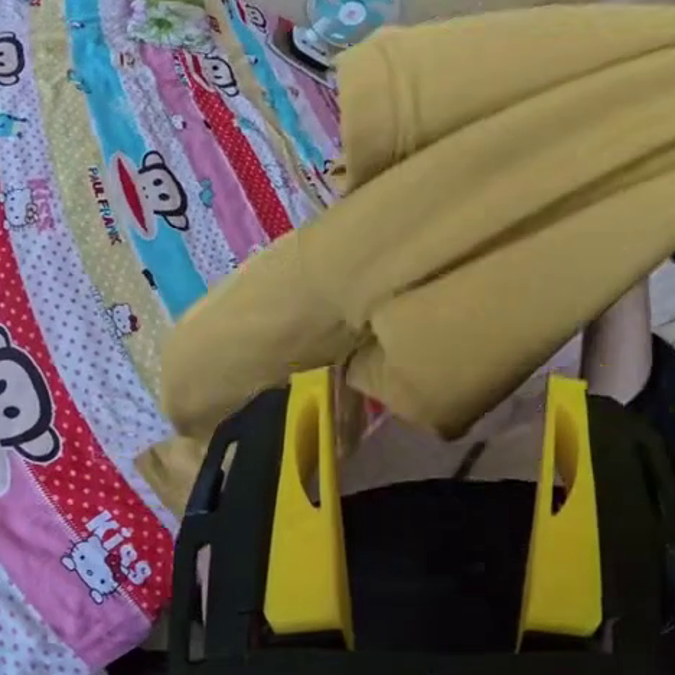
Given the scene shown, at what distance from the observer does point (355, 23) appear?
142.5 centimetres

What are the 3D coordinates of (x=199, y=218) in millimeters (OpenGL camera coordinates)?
(-321, 270, -910)

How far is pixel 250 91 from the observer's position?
49.16 inches

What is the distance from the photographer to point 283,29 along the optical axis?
158.2 centimetres

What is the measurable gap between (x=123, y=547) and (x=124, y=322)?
367 mm

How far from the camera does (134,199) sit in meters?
0.799

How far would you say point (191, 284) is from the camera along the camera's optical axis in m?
0.825

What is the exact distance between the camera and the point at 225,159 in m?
1.047

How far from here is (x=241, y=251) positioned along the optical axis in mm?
957

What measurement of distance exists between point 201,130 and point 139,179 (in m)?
0.293

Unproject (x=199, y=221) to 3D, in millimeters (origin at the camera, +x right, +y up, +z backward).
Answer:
(-319, 262, -906)

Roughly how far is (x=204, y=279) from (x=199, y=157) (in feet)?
1.187

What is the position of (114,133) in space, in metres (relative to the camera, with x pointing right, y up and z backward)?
(-0.528, 0.459, -0.820)

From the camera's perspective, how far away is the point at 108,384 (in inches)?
24.40

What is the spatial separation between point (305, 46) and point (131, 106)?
1.062m

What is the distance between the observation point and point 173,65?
104.0 centimetres

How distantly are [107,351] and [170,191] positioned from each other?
0.415 meters
